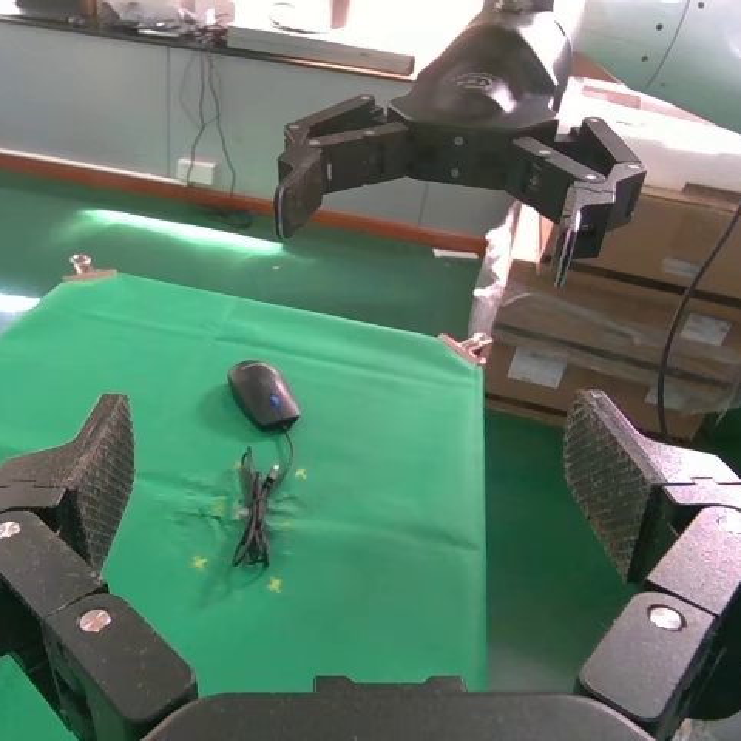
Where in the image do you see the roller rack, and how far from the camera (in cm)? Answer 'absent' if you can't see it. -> absent
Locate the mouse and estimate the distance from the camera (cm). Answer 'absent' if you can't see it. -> (264, 394), 73.1 centimeters
